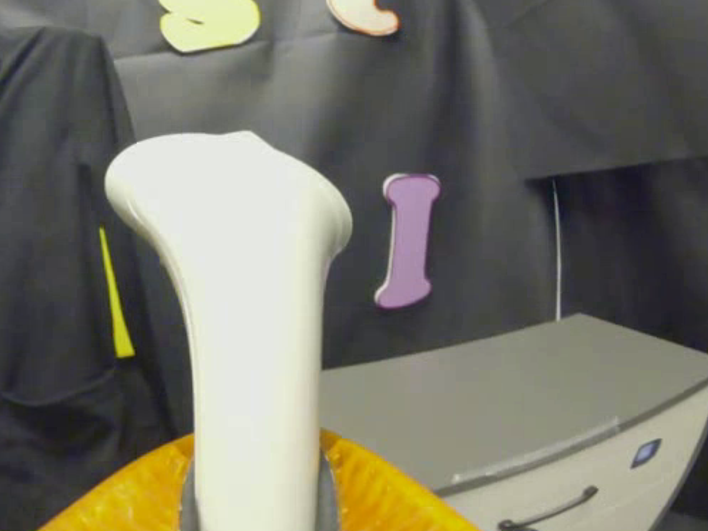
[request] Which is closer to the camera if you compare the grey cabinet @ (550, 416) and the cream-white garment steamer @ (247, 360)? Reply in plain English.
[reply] The cream-white garment steamer is the nearer one.
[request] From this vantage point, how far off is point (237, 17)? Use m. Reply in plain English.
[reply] The camera is 0.759 metres from point (237, 17).
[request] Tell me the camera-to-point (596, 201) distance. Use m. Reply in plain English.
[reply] Around 0.859 metres.
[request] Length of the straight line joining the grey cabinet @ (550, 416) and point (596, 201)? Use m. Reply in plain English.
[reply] About 0.608 metres.
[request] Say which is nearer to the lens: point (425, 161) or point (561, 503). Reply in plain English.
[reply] Point (561, 503) sits closer.
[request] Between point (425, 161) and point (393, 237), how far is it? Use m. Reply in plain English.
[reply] Close to 0.192 metres.
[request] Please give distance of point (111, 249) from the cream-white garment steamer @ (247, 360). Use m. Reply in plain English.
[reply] The distance is about 0.283 metres.
